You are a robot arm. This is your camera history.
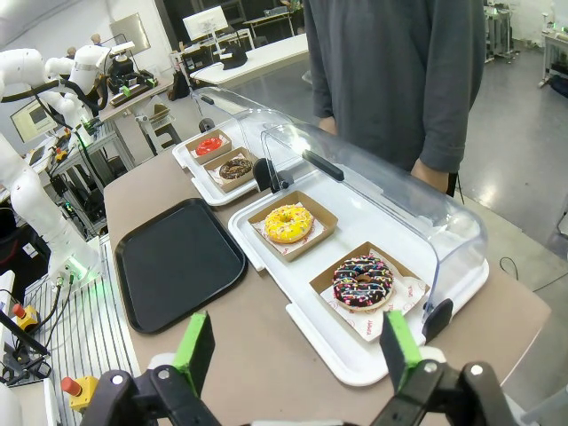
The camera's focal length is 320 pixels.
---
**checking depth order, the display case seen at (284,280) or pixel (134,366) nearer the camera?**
display case seen at (284,280)

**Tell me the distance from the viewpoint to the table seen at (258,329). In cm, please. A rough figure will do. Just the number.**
49

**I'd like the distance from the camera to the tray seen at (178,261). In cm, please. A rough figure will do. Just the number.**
65

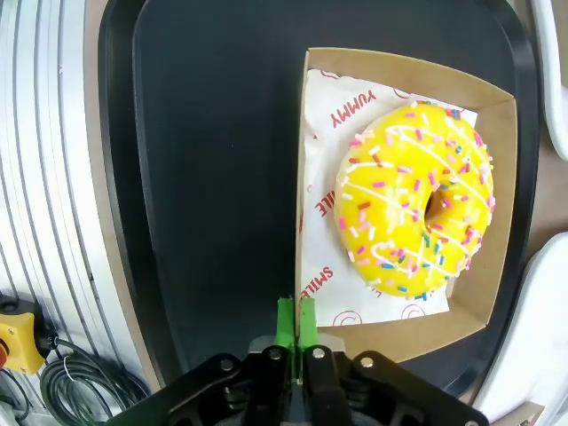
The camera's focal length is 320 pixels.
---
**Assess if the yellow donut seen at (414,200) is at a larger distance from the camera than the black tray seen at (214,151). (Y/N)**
N

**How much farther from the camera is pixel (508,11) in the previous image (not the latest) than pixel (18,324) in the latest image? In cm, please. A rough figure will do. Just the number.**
256

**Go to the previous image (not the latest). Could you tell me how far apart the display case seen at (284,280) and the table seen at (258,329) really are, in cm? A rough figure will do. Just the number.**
10

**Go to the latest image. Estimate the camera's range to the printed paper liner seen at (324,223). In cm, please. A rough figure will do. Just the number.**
15

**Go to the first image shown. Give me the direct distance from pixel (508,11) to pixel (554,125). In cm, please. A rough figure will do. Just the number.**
222

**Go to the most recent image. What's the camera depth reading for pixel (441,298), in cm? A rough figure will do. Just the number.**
18

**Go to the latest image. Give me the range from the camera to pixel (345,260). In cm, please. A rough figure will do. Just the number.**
15

